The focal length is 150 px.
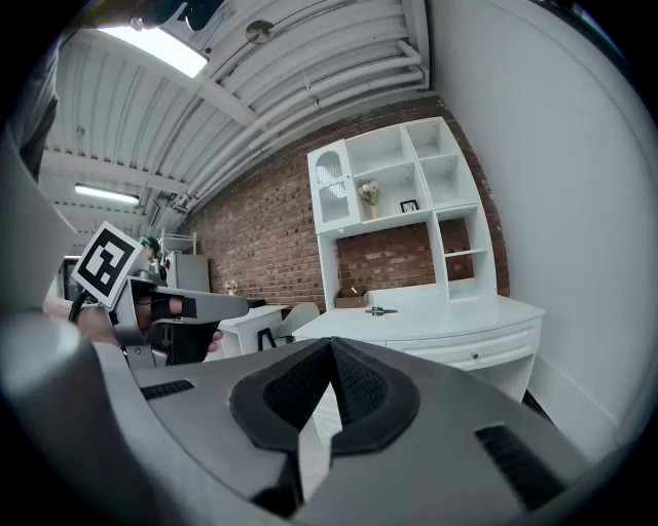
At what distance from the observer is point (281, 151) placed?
1603mm

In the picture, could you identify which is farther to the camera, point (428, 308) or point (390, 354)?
point (428, 308)

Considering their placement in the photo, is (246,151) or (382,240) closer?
(382,240)

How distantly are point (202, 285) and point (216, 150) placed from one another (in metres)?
1.98

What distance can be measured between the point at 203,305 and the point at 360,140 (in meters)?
1.25

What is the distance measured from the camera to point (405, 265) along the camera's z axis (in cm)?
106.9

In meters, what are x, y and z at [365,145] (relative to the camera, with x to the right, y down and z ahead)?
(0.256, -0.855, 0.968)

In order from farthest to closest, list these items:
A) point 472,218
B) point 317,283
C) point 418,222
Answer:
1. point 317,283
2. point 418,222
3. point 472,218

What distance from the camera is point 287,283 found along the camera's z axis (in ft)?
4.89

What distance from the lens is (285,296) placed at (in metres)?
1.50

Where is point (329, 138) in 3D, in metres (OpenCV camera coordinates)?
(-0.011, -1.273, 1.349)

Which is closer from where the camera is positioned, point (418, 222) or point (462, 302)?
point (462, 302)

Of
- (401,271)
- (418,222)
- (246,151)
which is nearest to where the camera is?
(418,222)

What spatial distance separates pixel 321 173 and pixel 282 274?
1008mm

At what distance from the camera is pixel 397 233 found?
1.10 metres

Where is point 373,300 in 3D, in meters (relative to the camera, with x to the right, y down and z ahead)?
(0.310, 0.279, 1.076)

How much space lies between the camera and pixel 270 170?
1.65 meters

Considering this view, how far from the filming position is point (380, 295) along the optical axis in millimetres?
1058

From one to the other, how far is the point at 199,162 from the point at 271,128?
4.803 ft

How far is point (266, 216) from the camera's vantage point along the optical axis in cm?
163.1

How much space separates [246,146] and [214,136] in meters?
0.62

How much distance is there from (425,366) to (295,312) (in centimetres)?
131.9

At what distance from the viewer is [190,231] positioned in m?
2.61
